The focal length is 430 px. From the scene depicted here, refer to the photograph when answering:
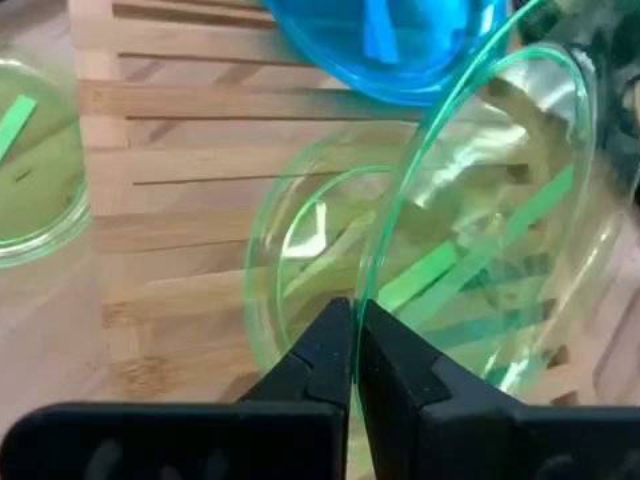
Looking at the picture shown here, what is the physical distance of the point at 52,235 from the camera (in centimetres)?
29.4

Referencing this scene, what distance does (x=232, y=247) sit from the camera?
0.572ft

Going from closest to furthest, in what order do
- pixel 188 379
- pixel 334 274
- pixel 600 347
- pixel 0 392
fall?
pixel 188 379 < pixel 334 274 < pixel 0 392 < pixel 600 347

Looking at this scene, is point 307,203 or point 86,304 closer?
point 307,203

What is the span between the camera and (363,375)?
8.9cm

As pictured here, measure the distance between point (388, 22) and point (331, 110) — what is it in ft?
0.177

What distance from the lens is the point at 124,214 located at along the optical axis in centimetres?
15.8

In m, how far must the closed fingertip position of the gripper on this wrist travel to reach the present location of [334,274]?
0.076

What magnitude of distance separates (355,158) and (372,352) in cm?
13.4

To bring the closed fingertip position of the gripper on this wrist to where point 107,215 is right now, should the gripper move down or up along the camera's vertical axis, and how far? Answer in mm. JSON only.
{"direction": "up", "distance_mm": 29}

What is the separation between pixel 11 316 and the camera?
0.277 meters

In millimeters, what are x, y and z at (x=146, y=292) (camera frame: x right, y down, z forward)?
(-64, 19, 157)

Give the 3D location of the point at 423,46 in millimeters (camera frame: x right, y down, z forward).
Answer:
(54, -101, 224)

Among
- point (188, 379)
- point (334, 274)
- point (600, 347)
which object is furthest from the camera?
point (600, 347)

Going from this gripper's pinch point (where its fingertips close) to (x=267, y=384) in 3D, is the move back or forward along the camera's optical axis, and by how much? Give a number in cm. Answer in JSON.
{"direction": "back", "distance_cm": 4.7}

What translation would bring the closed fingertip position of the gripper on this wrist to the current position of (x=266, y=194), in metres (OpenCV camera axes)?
(-0.032, -0.039, 0.074)

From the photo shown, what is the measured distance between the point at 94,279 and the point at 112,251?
0.569 feet

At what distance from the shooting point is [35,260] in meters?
0.288

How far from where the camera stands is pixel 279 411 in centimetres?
3.5

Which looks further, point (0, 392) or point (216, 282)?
point (0, 392)

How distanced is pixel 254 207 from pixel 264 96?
2.04 inches

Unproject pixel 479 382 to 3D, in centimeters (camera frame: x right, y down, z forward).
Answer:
(2.4, 2.1, 6.4)

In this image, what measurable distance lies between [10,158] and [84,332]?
5.11 inches

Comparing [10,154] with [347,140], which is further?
[10,154]

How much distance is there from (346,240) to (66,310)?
216 millimetres

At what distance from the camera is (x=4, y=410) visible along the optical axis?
268 millimetres

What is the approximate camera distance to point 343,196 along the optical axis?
194mm
